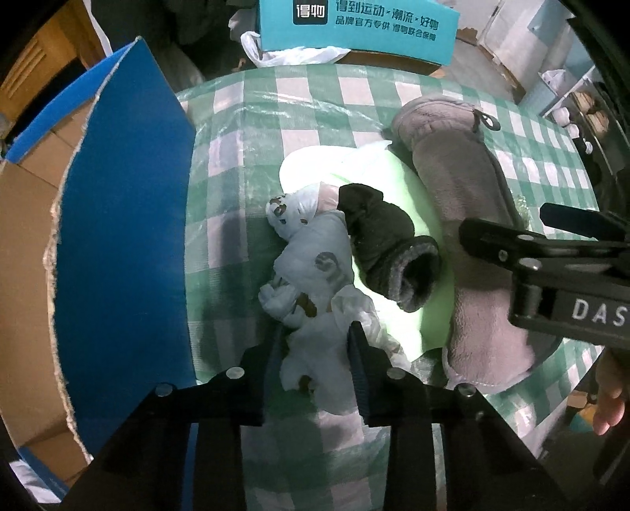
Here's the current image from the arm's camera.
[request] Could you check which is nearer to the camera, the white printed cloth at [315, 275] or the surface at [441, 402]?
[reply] The surface at [441, 402]
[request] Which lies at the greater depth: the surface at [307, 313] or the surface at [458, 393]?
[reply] The surface at [307, 313]
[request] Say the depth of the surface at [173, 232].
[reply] 0.14 meters
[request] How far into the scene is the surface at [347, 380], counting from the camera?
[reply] 0.11 meters
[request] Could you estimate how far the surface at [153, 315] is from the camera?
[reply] 0.10 meters
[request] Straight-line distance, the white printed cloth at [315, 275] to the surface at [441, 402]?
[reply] 0.08 meters
